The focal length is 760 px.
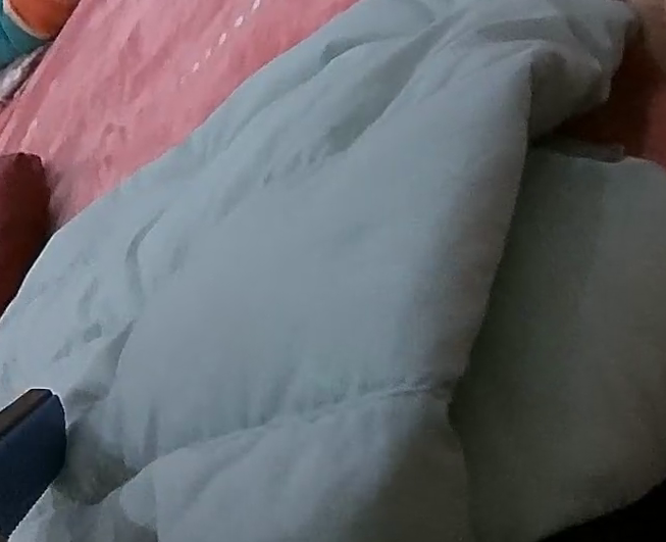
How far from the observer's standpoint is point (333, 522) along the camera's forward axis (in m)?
0.078

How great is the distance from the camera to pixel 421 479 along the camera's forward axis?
0.253ft

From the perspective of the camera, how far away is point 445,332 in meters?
0.082

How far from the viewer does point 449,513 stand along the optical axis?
0.077m

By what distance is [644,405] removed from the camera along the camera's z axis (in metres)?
0.080

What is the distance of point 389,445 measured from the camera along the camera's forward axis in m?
0.078

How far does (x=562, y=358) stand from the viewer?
84 mm
